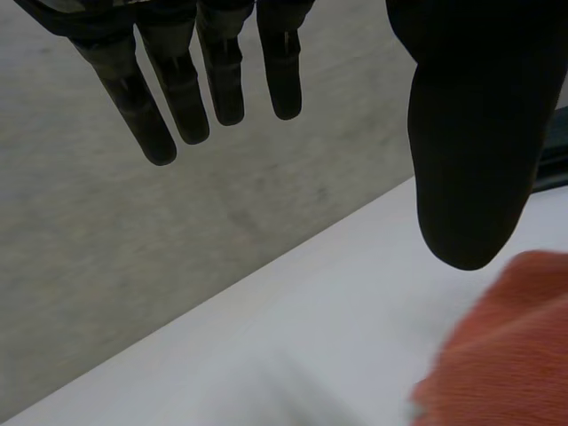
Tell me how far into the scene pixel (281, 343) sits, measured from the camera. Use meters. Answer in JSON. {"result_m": 0.392}
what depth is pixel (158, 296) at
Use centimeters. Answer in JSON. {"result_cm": 62.3}
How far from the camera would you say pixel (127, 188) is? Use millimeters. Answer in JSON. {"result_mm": 596}
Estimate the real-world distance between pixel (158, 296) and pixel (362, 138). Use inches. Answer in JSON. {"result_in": 21.0}
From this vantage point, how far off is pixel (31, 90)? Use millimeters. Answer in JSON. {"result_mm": 537}
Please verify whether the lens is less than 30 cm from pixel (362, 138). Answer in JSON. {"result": false}
